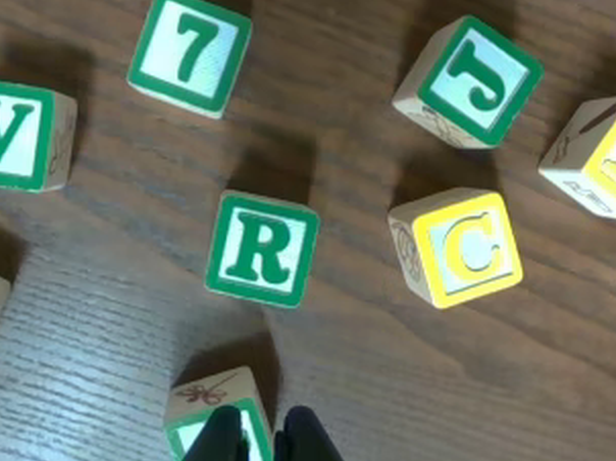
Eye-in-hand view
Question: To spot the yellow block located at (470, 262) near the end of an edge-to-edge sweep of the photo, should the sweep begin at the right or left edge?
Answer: left

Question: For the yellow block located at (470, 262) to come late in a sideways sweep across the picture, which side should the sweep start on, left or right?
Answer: left

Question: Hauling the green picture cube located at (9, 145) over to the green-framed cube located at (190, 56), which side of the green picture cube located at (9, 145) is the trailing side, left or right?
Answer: left

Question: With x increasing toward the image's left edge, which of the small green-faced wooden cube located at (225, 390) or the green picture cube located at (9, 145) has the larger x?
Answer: the green picture cube

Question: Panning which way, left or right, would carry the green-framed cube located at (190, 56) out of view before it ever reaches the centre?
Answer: right

